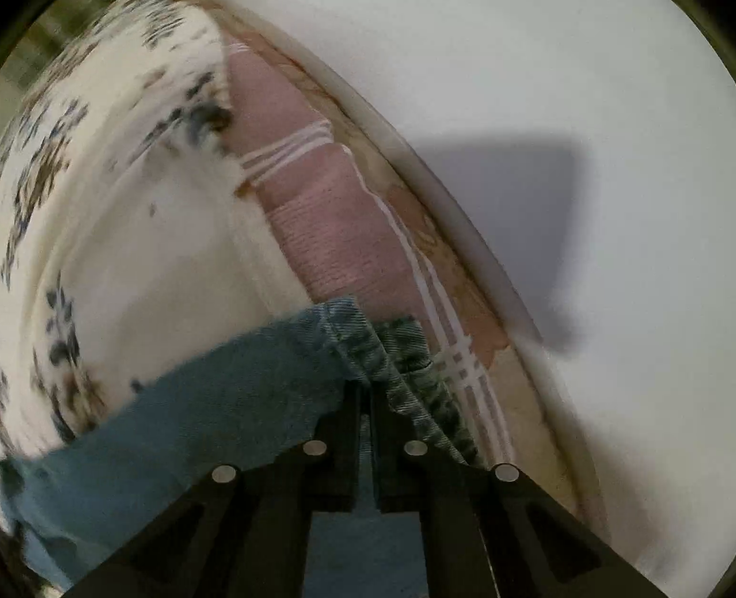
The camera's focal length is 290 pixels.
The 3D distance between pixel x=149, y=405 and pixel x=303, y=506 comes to 11.7 cm.
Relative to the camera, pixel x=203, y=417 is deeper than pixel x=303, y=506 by 5.9 cm.
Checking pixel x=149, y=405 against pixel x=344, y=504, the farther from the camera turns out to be pixel x=149, y=405.
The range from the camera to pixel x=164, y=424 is 11.6 cm.
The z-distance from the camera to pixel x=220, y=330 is 13.3 cm.
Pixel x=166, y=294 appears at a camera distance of 13.4 cm.
